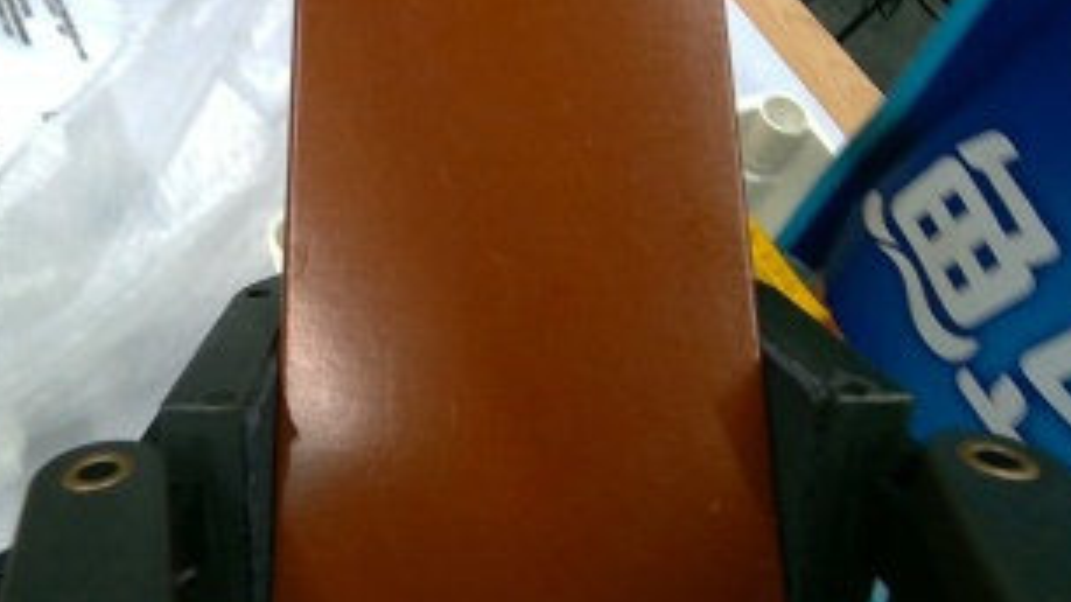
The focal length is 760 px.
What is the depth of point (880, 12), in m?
1.511
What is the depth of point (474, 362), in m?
0.077
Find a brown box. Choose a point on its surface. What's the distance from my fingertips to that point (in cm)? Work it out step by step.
Where the fingertips would meet: pixel (496, 318), depth ≈ 11.2 cm
Brown box: pixel (509, 204), depth ≈ 8.0 cm
Forward = object depth - fingertip depth = 8.0 - 11.2 = -3.2 cm
Right of the fingertips ≈ -0.1 cm
Down from the fingertips ≈ -1.4 cm
Distance = sqrt(forward^2 + right^2 + down^2) = sqrt((-3.2)^2 + (-0.1)^2 + (-1.4)^2) = 3.5 cm
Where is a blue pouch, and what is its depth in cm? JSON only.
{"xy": [1027, 257], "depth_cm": 14.6}
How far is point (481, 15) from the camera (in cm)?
8.5
